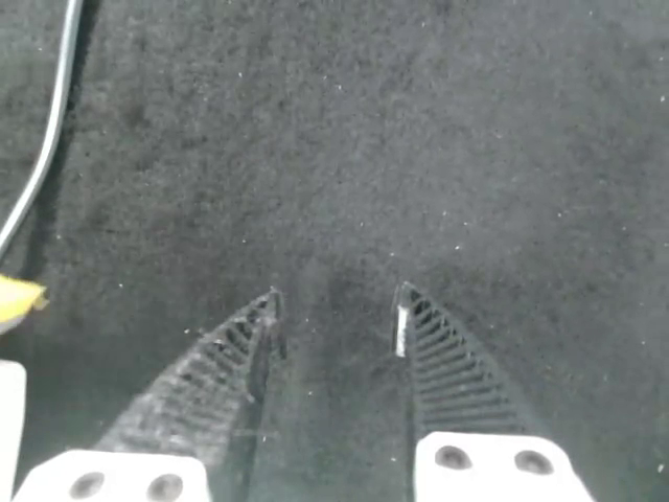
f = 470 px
The scene depth at the spot at pixel (497, 204) is fifteen centimetres.
The scene depth at the spot at pixel (659, 312) is fifteen centimetres.
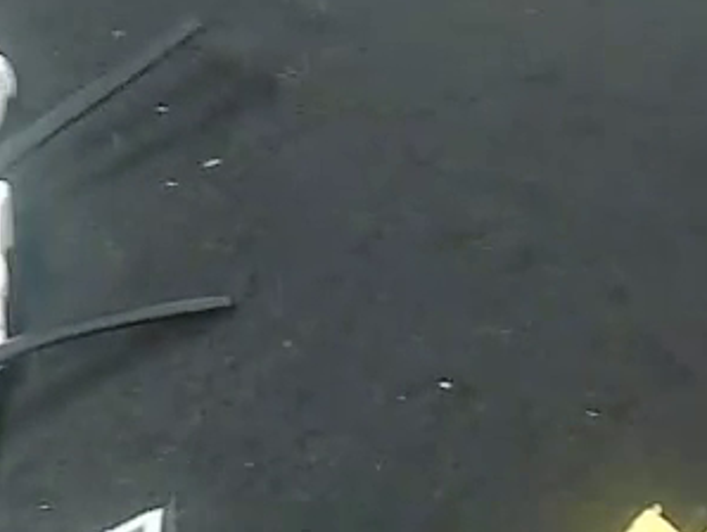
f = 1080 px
The scene depth at the spot at pixel (404, 528) is twenty-one centimetres.
The scene depth at the spot at pixel (46, 233) is twenty-five centimetres.
